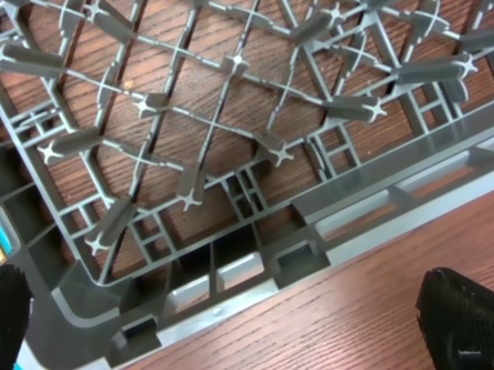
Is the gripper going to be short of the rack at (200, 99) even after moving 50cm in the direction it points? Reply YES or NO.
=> NO
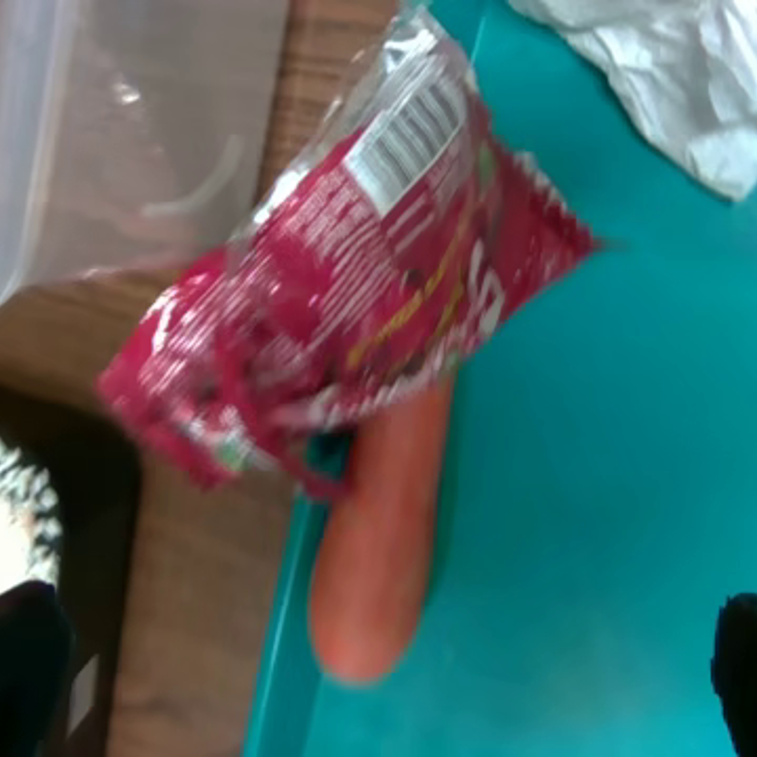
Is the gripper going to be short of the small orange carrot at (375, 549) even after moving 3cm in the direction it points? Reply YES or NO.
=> YES
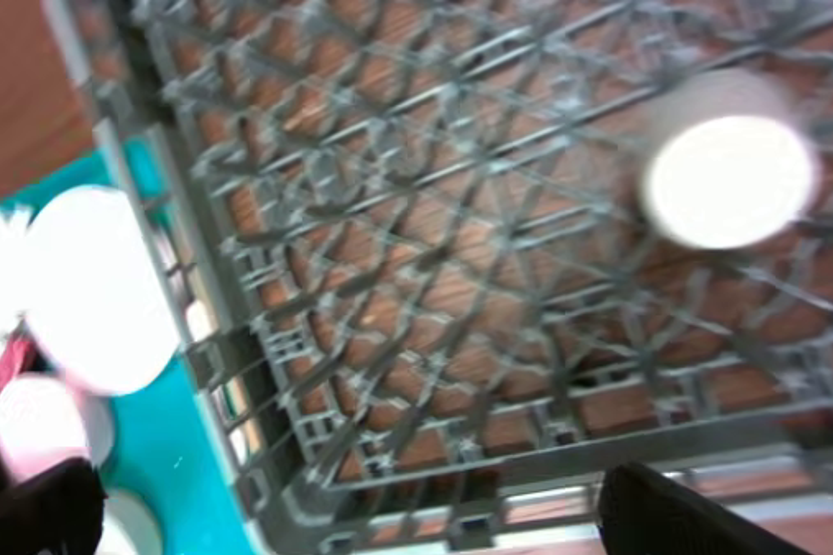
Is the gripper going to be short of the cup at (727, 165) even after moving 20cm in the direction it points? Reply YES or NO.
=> NO
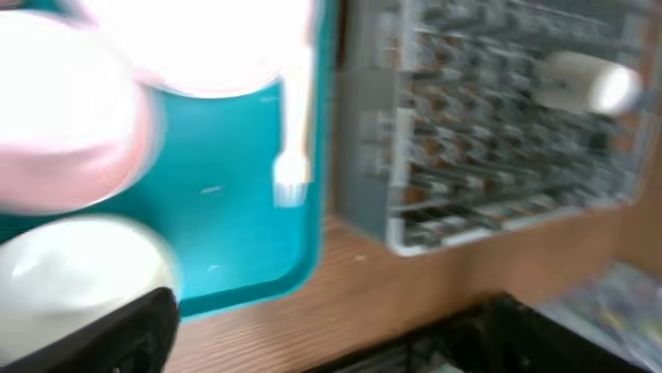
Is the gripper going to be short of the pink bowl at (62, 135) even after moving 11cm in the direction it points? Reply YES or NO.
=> YES
